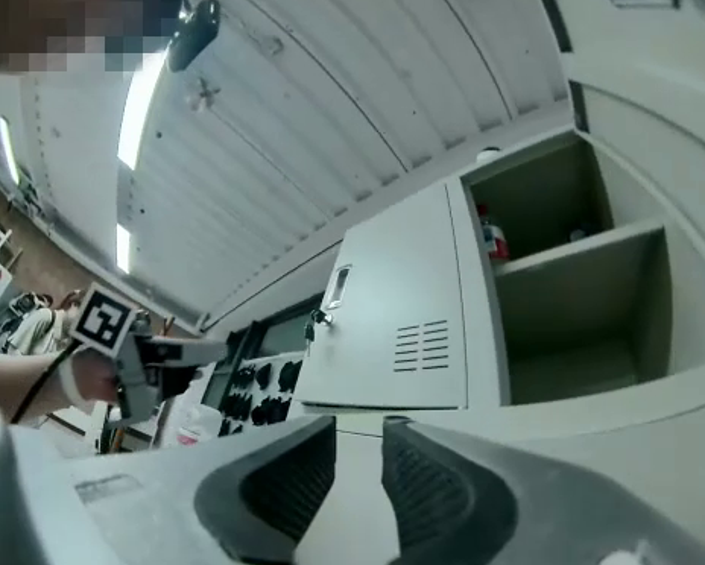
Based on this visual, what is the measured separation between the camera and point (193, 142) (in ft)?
4.948

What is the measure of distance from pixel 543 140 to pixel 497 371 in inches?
16.83

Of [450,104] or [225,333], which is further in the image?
[225,333]

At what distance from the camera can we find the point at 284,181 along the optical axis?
169.6cm

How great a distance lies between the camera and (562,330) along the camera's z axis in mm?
346

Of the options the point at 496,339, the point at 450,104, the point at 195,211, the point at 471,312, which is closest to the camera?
the point at 496,339

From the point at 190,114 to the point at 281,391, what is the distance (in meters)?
2.302

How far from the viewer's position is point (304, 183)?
168.6cm

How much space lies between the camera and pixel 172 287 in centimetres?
359.2

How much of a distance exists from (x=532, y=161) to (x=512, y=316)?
0.298 metres

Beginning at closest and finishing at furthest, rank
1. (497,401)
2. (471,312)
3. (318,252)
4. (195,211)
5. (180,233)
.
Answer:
(497,401) → (471,312) → (318,252) → (195,211) → (180,233)

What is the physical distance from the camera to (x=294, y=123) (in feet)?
4.405

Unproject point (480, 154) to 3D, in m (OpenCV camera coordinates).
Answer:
(0.289, -0.299, 0.453)

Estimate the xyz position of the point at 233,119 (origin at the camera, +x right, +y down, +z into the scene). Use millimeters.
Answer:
(-833, -1158, 1351)

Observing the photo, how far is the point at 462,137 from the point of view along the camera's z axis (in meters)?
1.212

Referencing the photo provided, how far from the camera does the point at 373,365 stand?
281mm

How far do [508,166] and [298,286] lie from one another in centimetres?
204.9

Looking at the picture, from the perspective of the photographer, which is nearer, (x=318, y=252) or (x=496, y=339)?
(x=496, y=339)

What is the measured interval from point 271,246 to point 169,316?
3229 mm

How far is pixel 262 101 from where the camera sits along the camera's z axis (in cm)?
124.1

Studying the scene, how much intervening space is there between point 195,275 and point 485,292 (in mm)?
3779

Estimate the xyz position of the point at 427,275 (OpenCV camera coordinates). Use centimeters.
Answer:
(10.5, -1.0, 31.2)

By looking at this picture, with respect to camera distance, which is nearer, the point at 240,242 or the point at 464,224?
the point at 464,224
